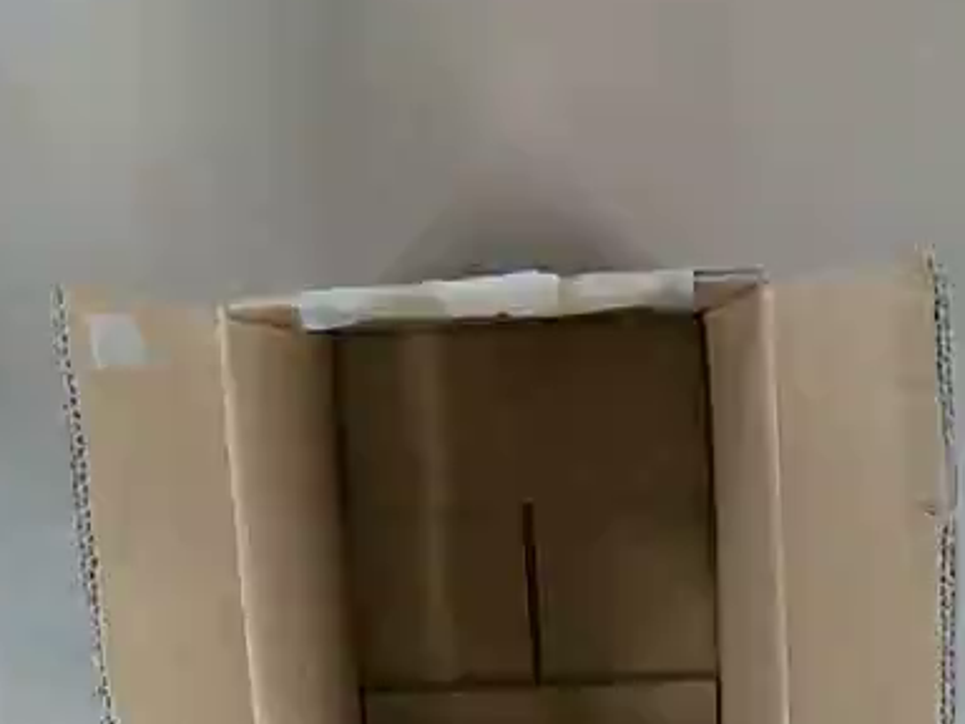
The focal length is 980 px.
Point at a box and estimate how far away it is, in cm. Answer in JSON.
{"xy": [518, 586], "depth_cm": 61.5}
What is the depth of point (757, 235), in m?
0.58
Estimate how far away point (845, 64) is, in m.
0.57
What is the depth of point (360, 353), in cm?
60.0
